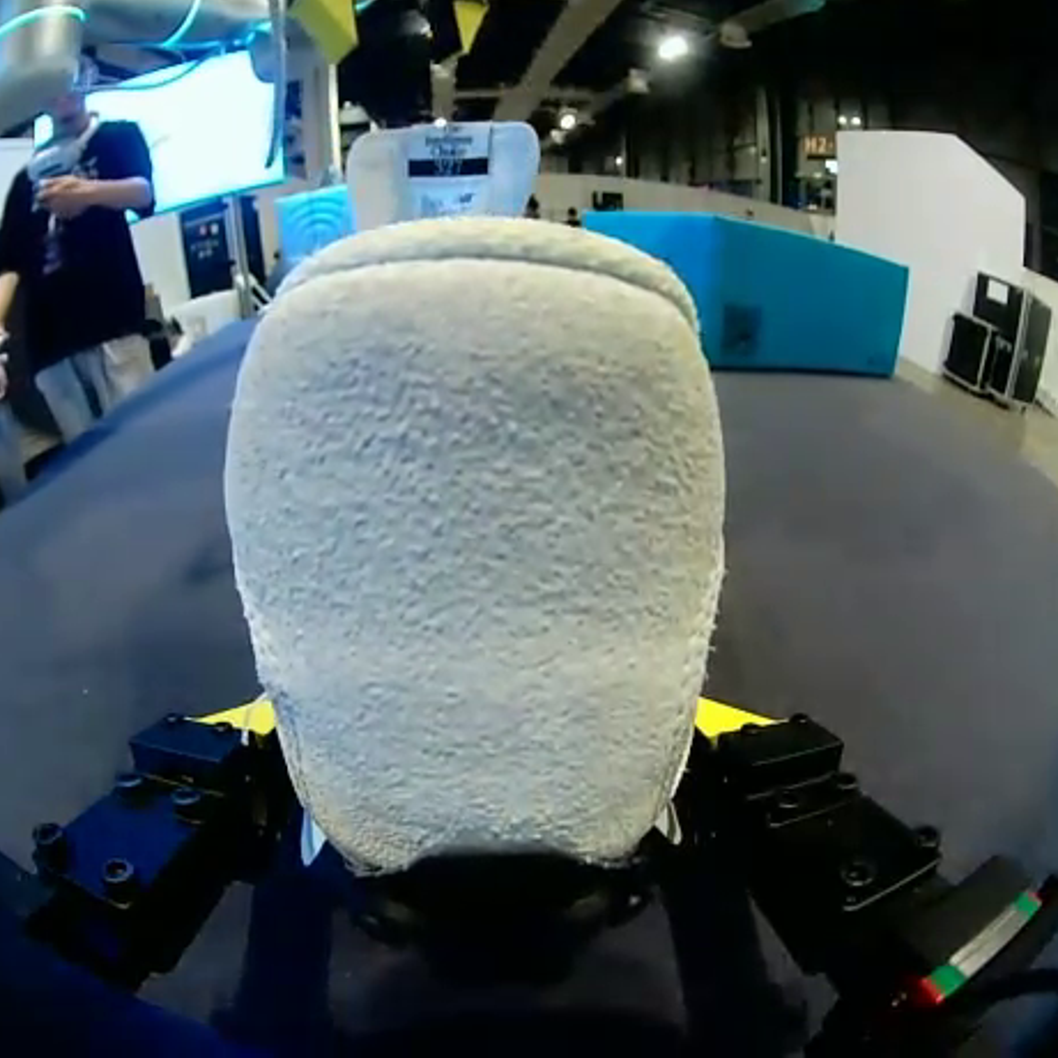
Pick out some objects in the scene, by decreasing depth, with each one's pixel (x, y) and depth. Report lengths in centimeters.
- white chair: [201, 318]; 350.6 cm
- blue partition panel: [309, 221]; 256.7 cm
- blue partition panel: [767, 297]; 35.4 cm

